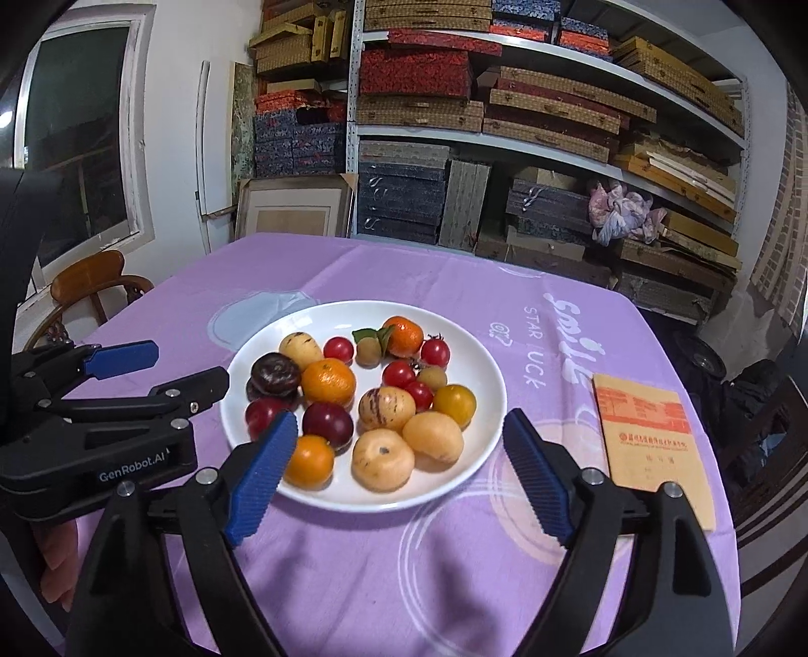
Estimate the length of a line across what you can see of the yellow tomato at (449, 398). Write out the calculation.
Physical span ≈ 3.7 cm
Opposite edges: (437, 390), (473, 415)
Span in the image = √((473 - 437)² + (415 - 390)²) = 44 px
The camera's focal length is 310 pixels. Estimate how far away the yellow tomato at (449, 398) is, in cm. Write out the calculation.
Distance = focal length · physical span / span in the image = 310 · 3.7 / 44 = 26.1 cm
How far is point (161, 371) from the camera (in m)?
0.29
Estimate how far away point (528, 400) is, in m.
0.30
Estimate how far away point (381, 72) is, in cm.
88.2
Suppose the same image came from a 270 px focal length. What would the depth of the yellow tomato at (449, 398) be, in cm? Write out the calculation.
Distance = focal length · physical span / span in the image = 270 · 3.7 / 44 = 22.7 cm
